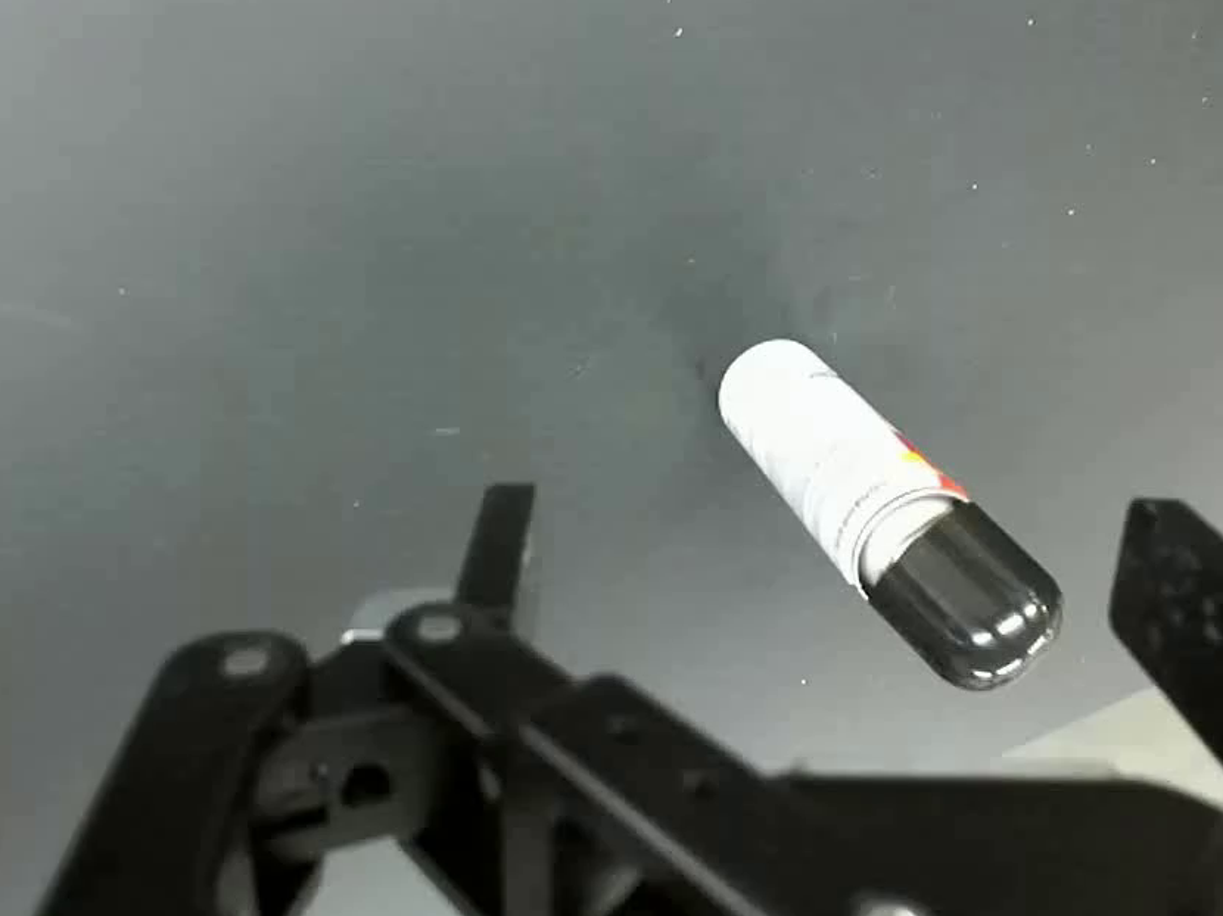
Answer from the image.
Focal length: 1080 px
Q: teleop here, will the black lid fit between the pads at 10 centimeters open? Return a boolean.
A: True
